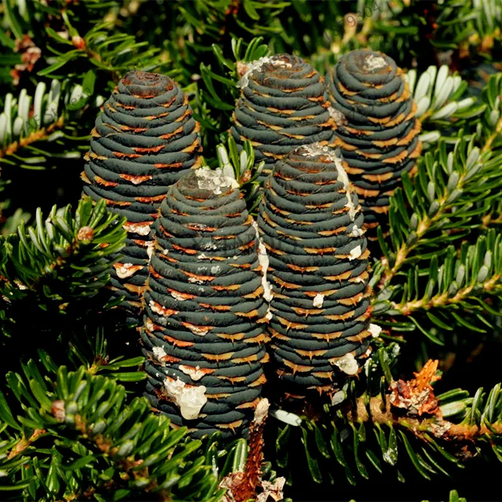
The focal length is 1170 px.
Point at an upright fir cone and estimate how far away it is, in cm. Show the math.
Position in the image: (205, 307)
Endpoints: (201, 168), (207, 433)
Apparent size = √((207 − 201)² + (433 − 168)²) = 265 px
Actual size ≈ 6.0 cm
Depth = focal length × actual size / apparent size = 1170 × 6.0 / 265 = 26.5 cm
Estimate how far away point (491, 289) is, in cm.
32.0
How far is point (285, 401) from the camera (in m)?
0.293
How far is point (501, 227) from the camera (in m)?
0.347
